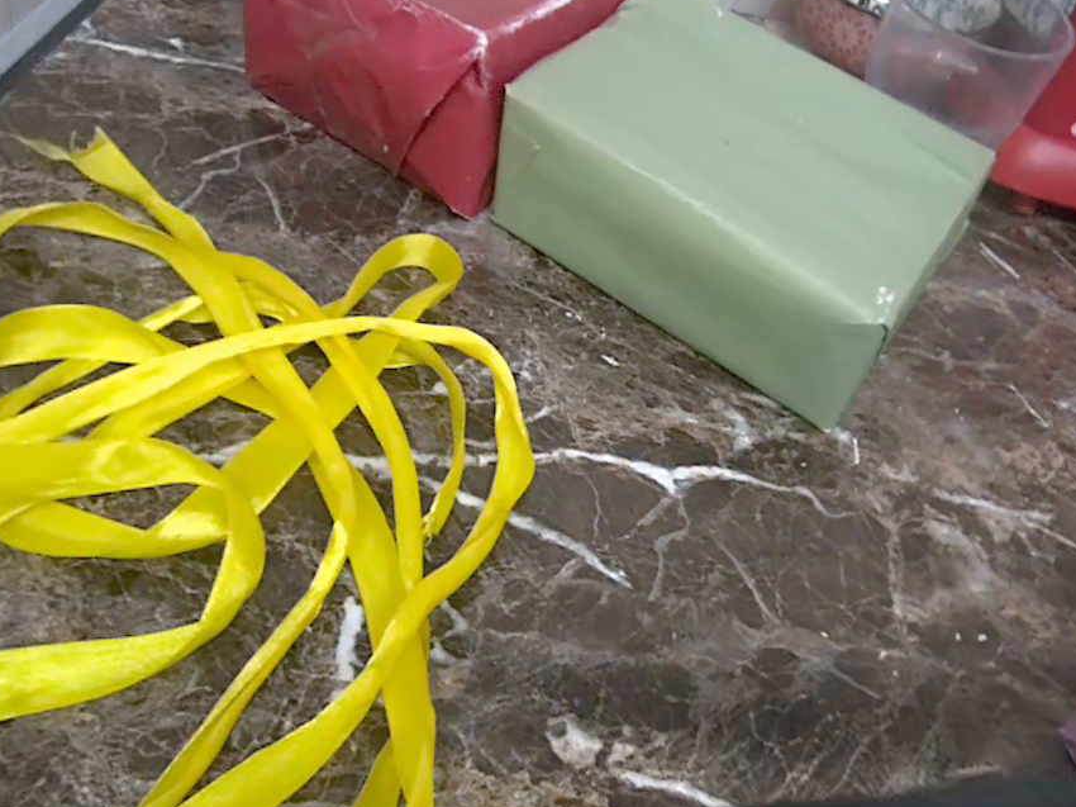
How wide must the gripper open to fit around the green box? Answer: 6.7 inches
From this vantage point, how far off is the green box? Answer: 12.5 inches
